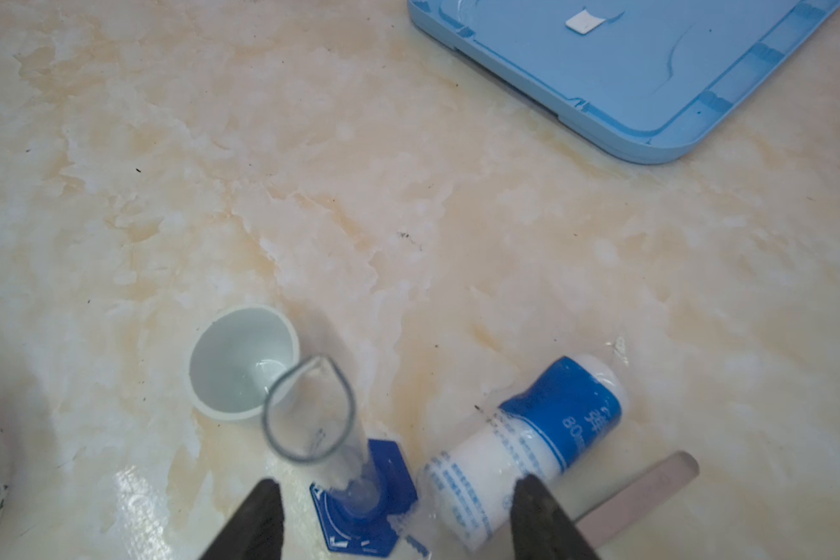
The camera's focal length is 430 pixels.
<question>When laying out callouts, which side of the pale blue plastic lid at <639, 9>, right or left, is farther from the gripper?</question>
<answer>right</answer>
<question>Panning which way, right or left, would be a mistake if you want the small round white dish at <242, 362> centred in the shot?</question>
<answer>right</answer>
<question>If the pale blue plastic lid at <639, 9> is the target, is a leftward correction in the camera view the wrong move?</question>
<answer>yes</answer>
